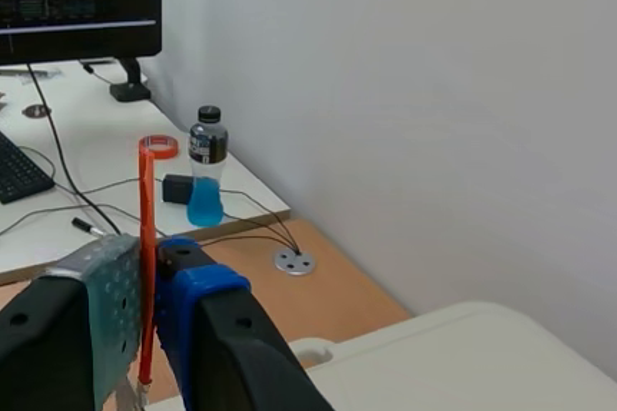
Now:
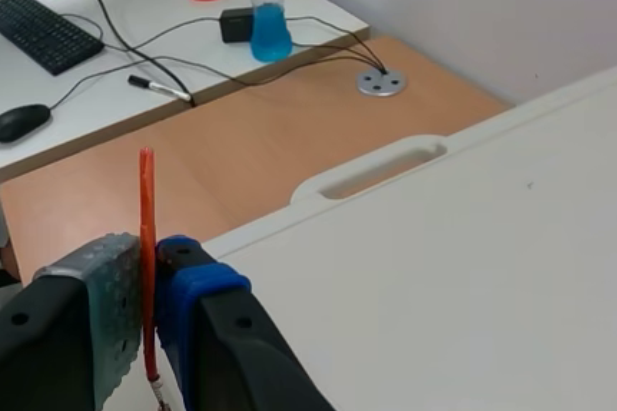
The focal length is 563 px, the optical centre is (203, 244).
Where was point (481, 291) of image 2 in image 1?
out of view
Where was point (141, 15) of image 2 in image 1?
[93, 161]
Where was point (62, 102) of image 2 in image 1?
[6, 231]
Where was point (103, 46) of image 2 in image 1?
[54, 184]
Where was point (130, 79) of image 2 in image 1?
[74, 221]
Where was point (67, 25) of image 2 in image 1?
[23, 158]
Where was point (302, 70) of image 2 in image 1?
[230, 241]
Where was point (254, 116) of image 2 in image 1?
hidden
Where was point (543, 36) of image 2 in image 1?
[423, 251]
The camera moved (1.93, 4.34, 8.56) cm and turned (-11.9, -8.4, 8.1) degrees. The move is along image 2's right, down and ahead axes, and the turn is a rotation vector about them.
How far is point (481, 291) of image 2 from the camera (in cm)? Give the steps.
Match in image 1: out of view, so can't triangulate
Depth by eye ≈ 33.1 cm
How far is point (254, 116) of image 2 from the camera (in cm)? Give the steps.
Match in image 1: hidden, so can't triangulate
Depth by eye ≈ 83.9 cm
